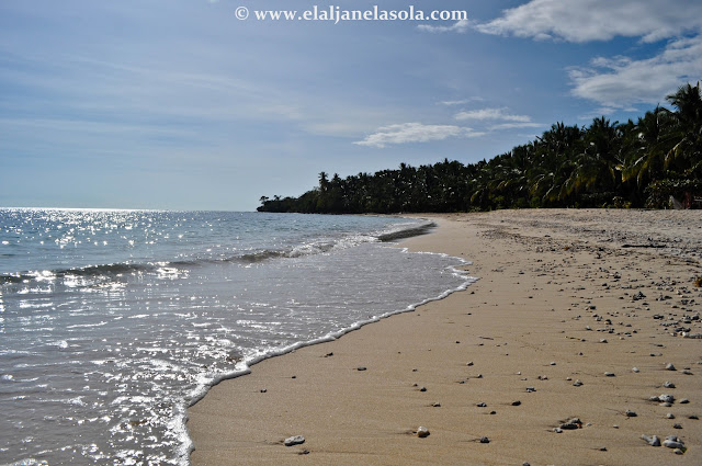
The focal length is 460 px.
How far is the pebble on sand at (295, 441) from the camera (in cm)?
318.0
